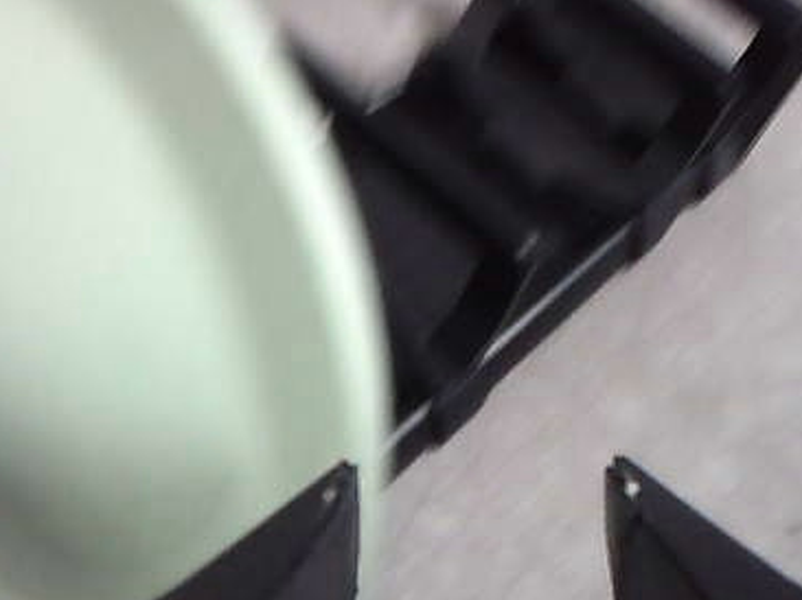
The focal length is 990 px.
fingertips to the green plate @ (31, 250): 12.4cm
